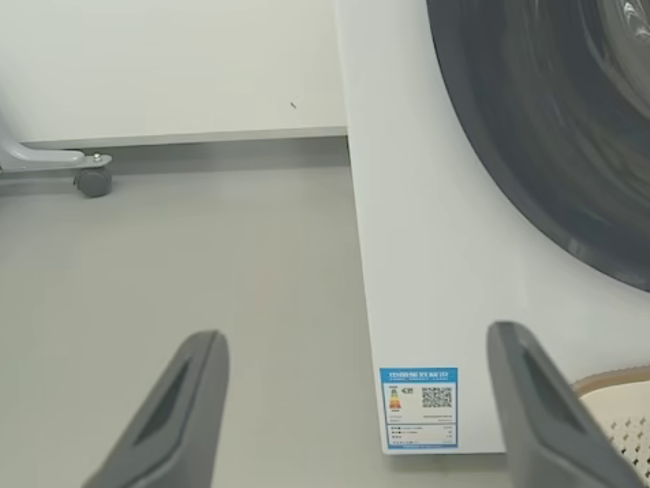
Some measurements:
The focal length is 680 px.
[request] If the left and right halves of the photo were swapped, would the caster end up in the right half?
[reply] yes
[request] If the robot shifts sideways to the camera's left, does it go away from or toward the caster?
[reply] toward
